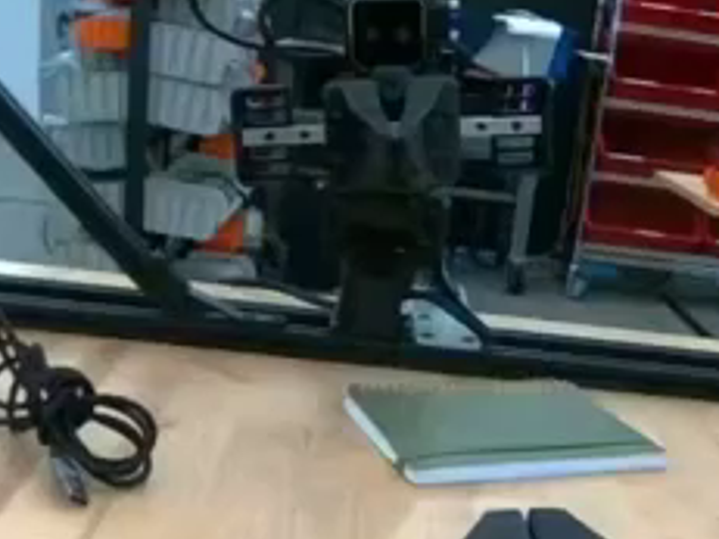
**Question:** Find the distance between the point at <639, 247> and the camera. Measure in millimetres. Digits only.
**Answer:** 4381

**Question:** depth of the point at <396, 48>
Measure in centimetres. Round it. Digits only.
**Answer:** 60

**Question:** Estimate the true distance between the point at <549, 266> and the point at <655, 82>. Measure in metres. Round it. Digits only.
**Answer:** 0.92

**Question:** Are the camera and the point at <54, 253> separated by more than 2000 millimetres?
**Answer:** yes

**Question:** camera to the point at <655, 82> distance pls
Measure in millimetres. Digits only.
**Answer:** 4259

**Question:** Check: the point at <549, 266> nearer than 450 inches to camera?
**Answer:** yes

